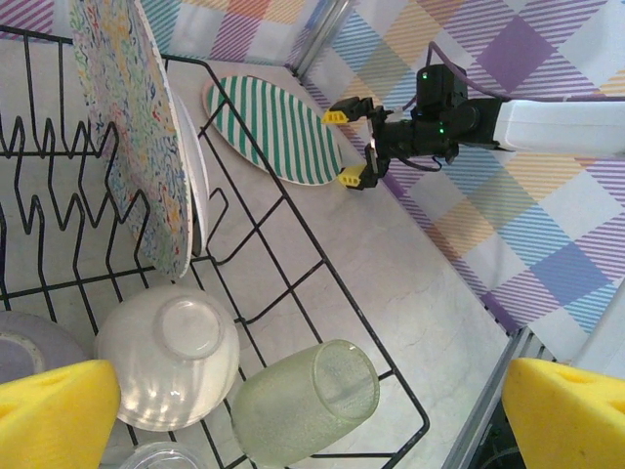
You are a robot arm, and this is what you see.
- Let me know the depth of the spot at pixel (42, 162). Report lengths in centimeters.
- In this image, the depth of the spot at pixel (42, 162) is roughly 38.8 cm.
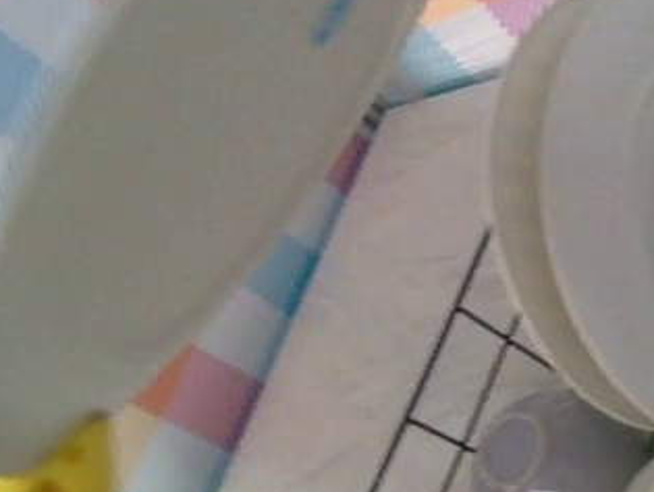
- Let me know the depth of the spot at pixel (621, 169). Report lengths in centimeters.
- In this image, the depth of the spot at pixel (621, 169) is roughly 36.8 cm.
